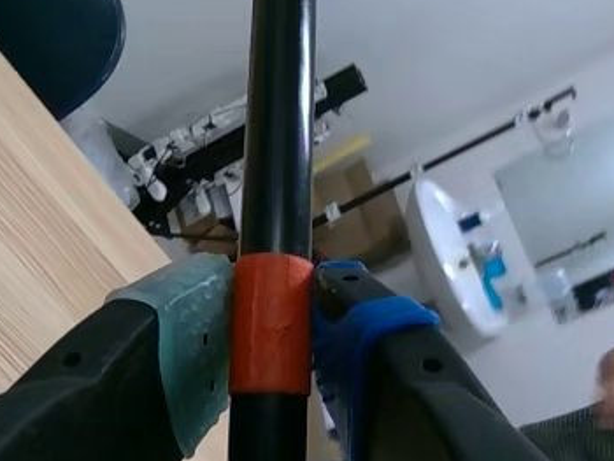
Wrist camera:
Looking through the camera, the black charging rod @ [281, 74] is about twelve centimetres away.
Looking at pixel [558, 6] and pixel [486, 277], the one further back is pixel [486, 277].
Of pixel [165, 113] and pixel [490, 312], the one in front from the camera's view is pixel [165, 113].
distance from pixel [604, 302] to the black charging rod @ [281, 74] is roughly two hundred thirty-six centimetres
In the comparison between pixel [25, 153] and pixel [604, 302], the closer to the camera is pixel [25, 153].
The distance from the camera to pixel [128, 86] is one hundred seventy-seven centimetres.
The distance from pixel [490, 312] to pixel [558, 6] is ninety-nine centimetres.
